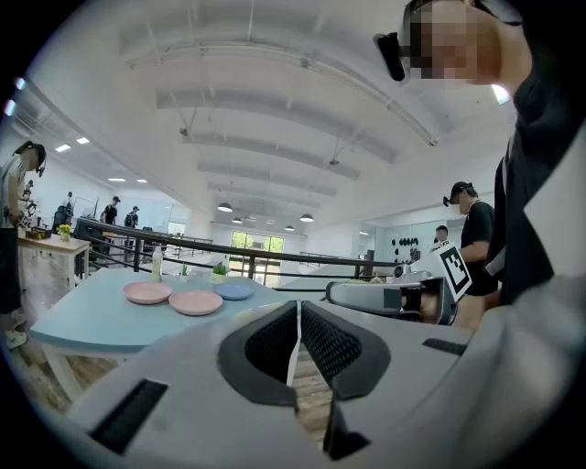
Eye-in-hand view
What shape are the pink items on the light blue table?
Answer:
Round
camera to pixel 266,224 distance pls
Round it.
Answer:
22 feet.
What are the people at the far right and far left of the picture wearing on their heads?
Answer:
Dark caps or headgear
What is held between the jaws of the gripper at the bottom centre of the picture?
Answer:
Nothing
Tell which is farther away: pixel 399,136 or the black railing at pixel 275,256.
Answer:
Pixel 399,136.
